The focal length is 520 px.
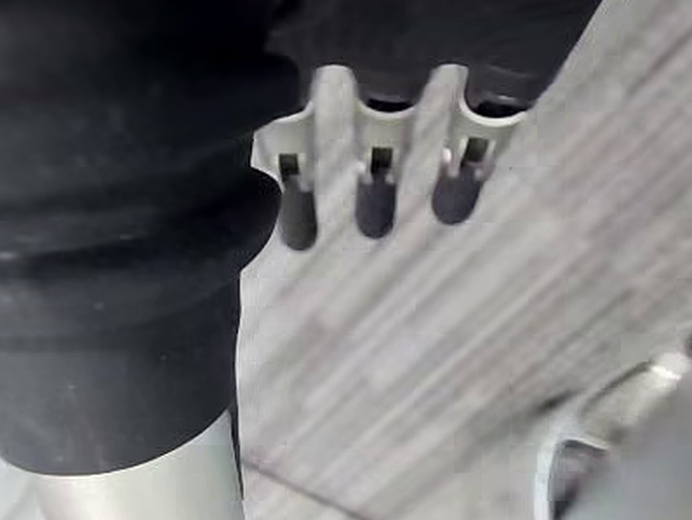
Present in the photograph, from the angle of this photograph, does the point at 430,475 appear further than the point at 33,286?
Yes

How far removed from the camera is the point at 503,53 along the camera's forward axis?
126mm

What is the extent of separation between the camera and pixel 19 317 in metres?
0.070

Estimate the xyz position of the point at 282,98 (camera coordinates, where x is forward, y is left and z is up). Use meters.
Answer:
(0.083, 0.009, 0.024)

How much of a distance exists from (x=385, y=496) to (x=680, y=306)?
1.289 ft

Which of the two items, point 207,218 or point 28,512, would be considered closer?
point 207,218

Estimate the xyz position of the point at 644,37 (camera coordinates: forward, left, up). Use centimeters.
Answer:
(52.6, -29.5, 21.9)

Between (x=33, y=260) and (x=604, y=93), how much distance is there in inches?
22.92

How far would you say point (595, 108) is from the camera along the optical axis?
540mm

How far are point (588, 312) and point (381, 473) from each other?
0.311m

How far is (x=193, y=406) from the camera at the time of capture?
3.14 inches

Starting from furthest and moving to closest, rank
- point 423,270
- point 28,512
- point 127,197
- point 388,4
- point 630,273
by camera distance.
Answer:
point 28,512 > point 423,270 > point 630,273 > point 388,4 > point 127,197

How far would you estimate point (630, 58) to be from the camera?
529 millimetres

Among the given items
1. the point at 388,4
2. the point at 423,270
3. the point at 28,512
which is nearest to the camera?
the point at 388,4

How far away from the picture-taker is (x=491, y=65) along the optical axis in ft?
0.433

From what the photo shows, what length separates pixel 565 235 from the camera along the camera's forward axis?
54.1cm

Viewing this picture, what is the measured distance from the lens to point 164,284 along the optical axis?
6.9 cm

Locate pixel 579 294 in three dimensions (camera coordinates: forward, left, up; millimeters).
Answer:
(528, -243, -35)

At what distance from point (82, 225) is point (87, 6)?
27 millimetres

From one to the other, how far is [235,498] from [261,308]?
2.112ft

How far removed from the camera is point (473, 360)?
57.5 centimetres

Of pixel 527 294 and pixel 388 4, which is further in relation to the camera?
pixel 527 294

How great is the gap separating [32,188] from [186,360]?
1.14 inches
